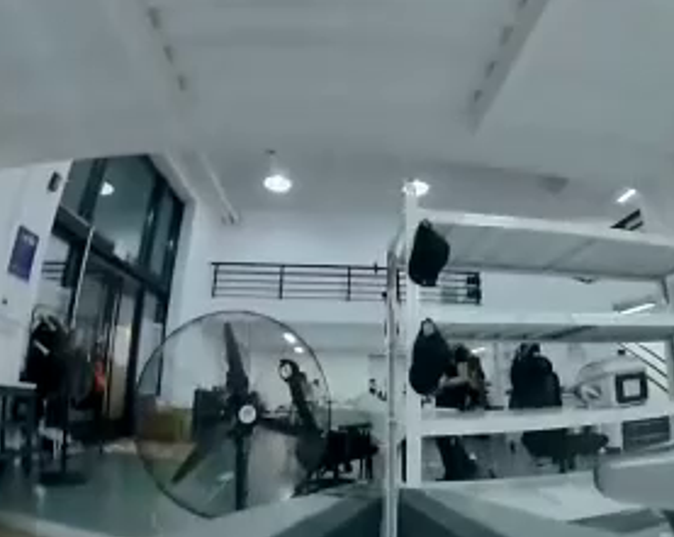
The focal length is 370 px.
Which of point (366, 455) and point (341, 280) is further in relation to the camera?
point (341, 280)

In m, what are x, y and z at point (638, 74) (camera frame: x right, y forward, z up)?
(1.742, 1.671, 1.238)

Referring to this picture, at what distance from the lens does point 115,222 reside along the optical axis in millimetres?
4972

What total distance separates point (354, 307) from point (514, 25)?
6316mm

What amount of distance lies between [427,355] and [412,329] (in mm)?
128

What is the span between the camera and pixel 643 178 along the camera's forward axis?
2233 millimetres

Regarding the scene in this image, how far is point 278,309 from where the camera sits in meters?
7.361

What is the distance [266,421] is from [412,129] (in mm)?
1884

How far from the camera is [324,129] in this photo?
2247 mm

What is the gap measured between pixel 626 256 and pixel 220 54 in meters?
2.530

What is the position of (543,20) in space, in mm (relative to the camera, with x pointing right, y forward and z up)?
(888, 1369, 1158)

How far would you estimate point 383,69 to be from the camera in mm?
2013

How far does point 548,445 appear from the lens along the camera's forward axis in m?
2.326

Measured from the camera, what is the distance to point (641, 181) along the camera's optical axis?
7.326 ft

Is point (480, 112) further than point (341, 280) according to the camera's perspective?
No

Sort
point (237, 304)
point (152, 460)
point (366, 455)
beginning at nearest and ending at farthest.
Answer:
point (152, 460)
point (366, 455)
point (237, 304)

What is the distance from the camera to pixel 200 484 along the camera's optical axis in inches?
45.26

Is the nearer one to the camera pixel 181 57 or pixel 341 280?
pixel 181 57

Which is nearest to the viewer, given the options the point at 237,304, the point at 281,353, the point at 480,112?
the point at 281,353

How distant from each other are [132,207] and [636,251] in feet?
20.087

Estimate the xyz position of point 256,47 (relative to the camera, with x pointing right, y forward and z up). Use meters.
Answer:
(-0.457, 1.909, 1.219)

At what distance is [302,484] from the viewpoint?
131.9 cm

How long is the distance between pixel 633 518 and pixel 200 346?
2.776 metres
